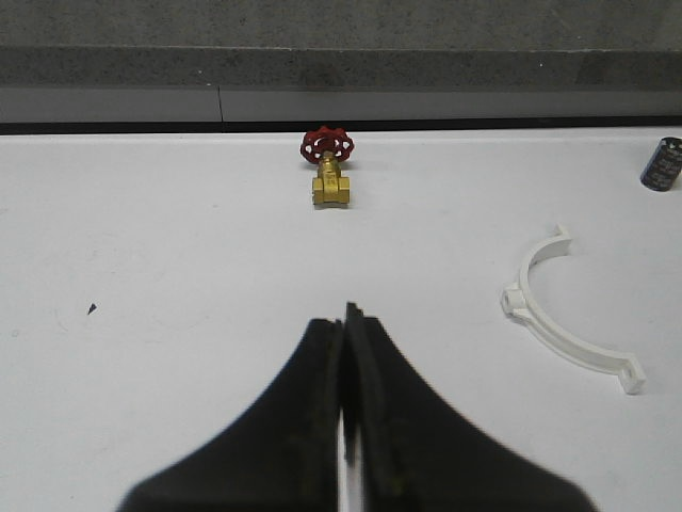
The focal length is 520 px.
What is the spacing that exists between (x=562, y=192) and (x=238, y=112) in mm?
336

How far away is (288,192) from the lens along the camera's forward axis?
0.494 m

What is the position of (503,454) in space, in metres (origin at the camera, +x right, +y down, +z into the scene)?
(0.020, 0.028, 0.066)

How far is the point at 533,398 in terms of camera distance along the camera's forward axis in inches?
13.83

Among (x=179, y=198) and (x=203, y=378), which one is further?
(x=179, y=198)

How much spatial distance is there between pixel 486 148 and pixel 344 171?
15.7cm

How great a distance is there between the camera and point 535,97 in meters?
0.575

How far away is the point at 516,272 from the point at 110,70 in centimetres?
41.1

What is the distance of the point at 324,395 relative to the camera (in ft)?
0.276

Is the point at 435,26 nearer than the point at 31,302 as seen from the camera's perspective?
No

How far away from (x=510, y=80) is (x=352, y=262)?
10.54 inches

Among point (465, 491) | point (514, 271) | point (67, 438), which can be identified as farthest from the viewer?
point (514, 271)

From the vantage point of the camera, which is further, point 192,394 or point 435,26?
point 435,26

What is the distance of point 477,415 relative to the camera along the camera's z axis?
34.1 centimetres

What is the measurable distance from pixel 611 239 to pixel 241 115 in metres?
0.378

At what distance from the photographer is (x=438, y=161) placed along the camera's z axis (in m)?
0.538

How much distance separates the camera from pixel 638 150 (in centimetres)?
56.2

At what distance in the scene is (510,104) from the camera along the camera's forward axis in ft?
1.897

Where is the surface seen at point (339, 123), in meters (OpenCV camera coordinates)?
(-0.003, -0.120, 0.574)

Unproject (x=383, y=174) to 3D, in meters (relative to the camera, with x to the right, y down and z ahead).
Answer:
(0.041, -0.058, 0.519)

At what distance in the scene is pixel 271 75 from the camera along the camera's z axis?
513 mm

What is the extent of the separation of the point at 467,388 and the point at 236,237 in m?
0.224

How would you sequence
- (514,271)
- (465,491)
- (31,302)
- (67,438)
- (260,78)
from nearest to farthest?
1. (465,491)
2. (67,438)
3. (31,302)
4. (514,271)
5. (260,78)
